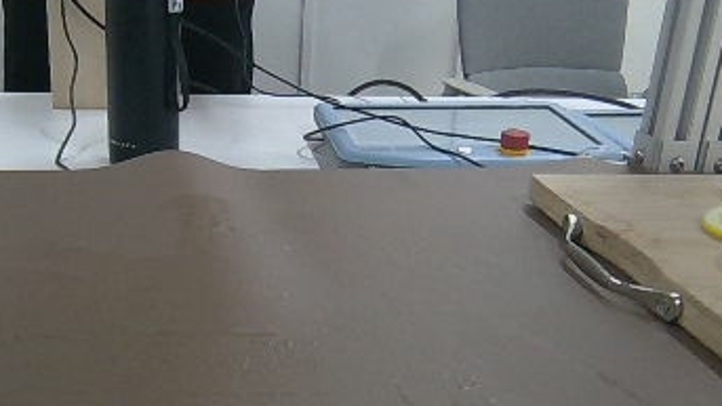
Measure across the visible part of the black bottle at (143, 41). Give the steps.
Physical size: about 7.0 cm
Edges: (106, 43), (179, 41)
Size in the image = sqrt((179 - 106)^2 + (43 - 41)^2) = 73 px
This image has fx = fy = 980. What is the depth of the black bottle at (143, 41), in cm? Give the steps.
Distance from the camera = focal length * physical size / size in the image = 980 * 7.0 / 73 = 94.0 cm
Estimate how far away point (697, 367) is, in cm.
40.9
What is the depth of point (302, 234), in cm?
52.9
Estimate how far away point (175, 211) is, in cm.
55.0
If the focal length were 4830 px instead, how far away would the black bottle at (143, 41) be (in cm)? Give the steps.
Distance from the camera = focal length * physical size / size in the image = 4830 * 7.0 / 73 = 463.2 cm
